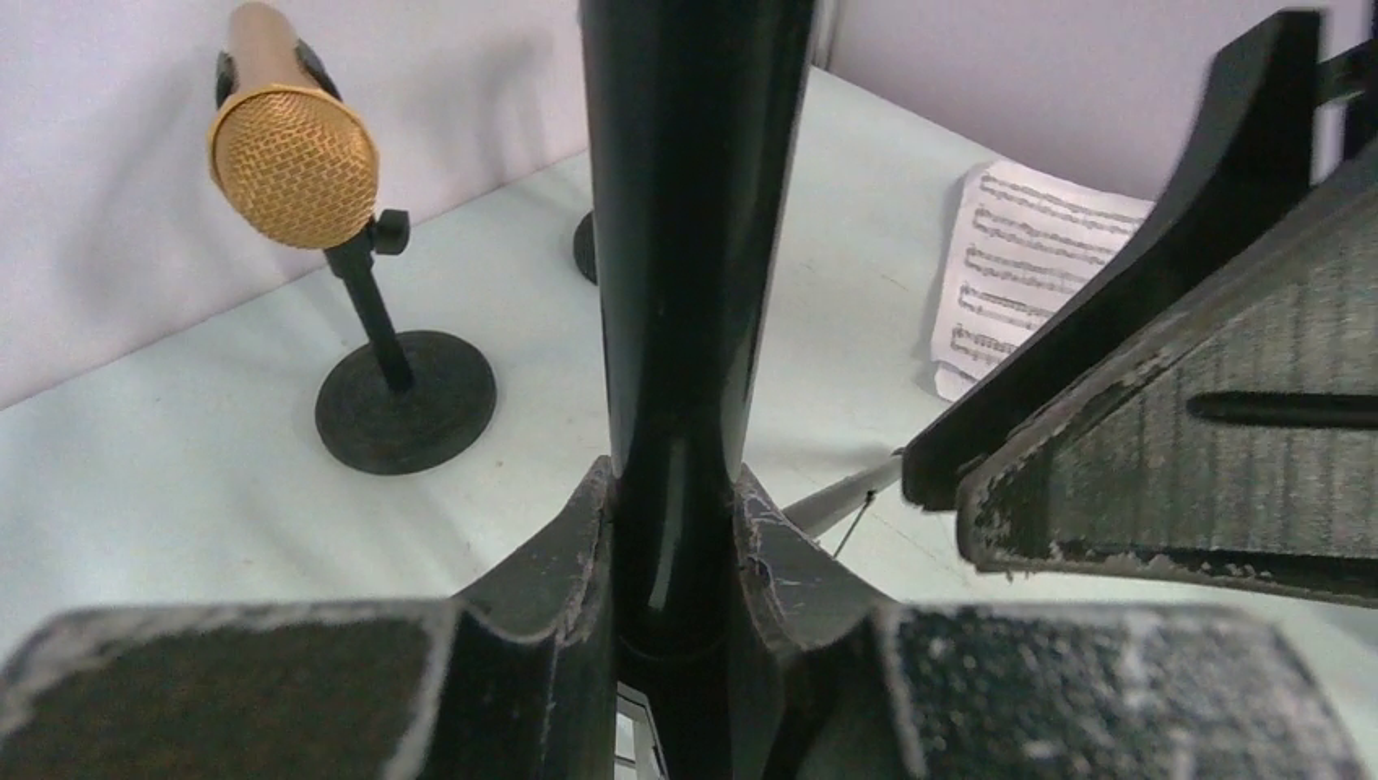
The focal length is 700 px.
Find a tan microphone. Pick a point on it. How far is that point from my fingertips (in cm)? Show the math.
Where the fingertips would meet: pixel (685, 477), depth ≈ 14.9 cm
Tan microphone: pixel (290, 145), depth ≈ 20.1 cm
Forward = object depth − fingertip depth = 20.1 − 14.9 = 5.2 cm
Right of the fingertips ≈ -11.5 cm
Down from the fingertips ≈ -9.0 cm
Distance = √(forward² + right² + down²) = √(5.2² + (-11.5)² + (-9.0)²) = 15.5 cm
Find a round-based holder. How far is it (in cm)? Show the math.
Position in the image: (394, 431)
Edges: (319, 433), (493, 374)
Size in the image = √((493 − 319)² + (433 − 374)²) = 184 px
True size ≈ 11.1 cm
Distance = focal length × true size / size in the image = 700 × 11.1 / 184 = 42.2 cm
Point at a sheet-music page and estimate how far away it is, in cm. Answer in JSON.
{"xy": [1040, 231], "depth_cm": 60.7}
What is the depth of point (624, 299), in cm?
7.5
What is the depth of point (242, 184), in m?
0.20
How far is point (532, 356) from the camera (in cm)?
49.4
